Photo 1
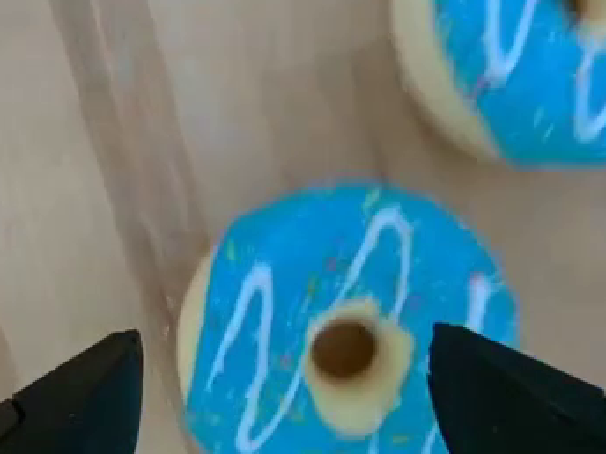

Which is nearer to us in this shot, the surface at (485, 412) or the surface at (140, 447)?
The surface at (485, 412).

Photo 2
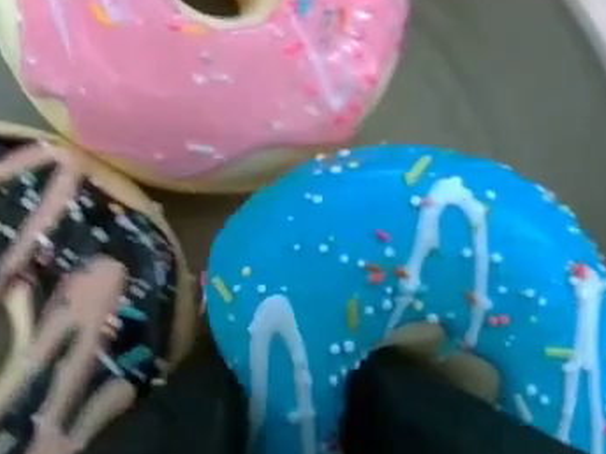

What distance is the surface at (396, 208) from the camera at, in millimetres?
About 79 millimeters.

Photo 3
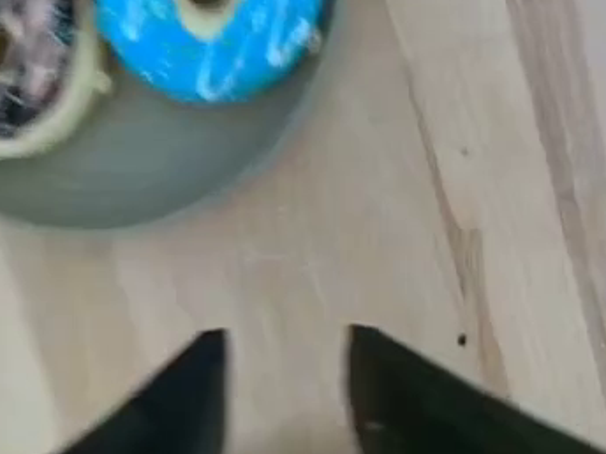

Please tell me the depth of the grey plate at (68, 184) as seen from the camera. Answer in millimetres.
About 218 millimeters.

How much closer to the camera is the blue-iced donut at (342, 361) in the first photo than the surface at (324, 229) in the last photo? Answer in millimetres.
92 millimeters.

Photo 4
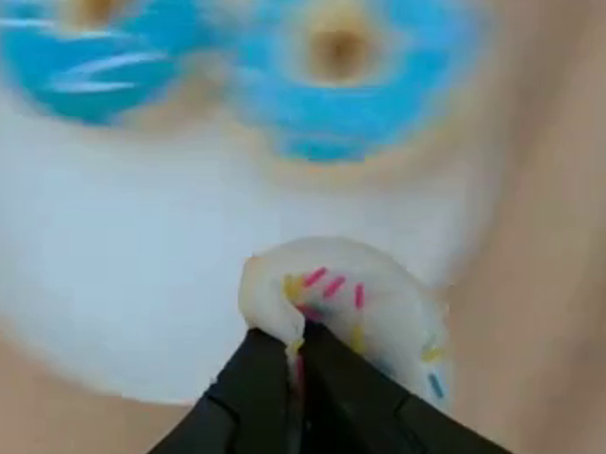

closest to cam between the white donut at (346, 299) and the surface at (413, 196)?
The white donut at (346, 299).

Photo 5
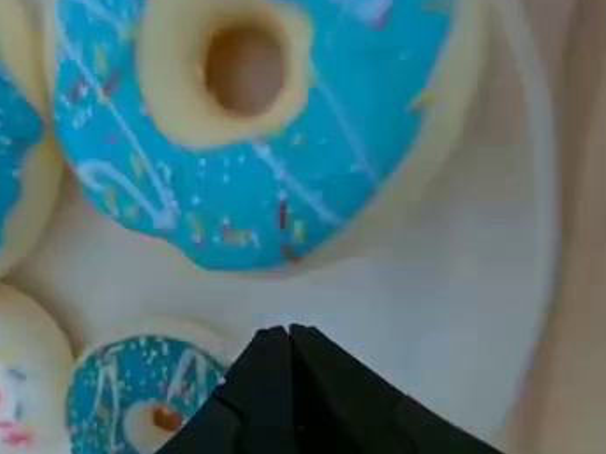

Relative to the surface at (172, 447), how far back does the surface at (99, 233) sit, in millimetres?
About 75 millimeters.

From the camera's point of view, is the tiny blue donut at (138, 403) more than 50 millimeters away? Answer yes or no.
Yes.

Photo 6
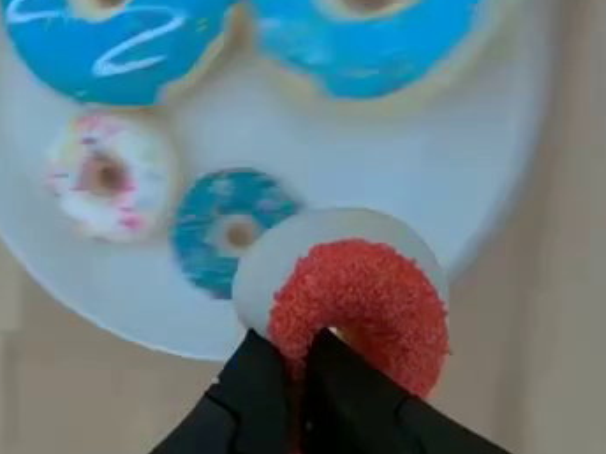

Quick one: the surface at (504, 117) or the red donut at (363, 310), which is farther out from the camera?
The surface at (504, 117).

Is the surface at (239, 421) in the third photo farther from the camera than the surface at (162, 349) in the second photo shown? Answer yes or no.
Yes.

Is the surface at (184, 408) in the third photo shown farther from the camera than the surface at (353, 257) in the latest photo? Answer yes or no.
No.

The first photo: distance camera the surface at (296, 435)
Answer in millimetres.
About 130 millimeters.

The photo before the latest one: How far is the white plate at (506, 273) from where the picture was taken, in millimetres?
About 122 millimeters.

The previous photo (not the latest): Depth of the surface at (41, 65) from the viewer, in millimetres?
About 101 millimeters.

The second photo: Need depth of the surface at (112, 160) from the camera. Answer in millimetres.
About 94 millimeters.

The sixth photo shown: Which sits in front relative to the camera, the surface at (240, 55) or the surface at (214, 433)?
The surface at (214, 433).

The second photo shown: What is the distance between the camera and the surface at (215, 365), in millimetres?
About 84 millimeters.

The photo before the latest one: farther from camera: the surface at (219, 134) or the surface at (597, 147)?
The surface at (597, 147).

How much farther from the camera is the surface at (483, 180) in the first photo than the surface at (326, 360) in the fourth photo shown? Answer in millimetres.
77 millimeters.

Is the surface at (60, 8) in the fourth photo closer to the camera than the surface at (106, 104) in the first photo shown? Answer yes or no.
No.

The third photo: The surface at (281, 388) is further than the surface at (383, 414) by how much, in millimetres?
About 147 millimeters.

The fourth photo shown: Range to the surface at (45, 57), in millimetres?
About 179 millimeters.

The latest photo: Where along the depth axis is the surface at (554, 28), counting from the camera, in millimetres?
About 227 millimeters.

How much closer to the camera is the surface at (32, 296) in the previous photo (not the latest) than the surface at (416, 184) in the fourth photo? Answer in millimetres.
80 millimeters.

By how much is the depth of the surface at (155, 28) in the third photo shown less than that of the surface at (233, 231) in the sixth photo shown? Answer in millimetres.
30 millimeters.

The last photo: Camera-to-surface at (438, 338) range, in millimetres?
About 105 millimeters.

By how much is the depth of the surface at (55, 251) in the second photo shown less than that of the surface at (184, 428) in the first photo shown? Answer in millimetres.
69 millimeters.

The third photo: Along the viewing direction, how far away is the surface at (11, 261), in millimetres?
About 223 millimeters.

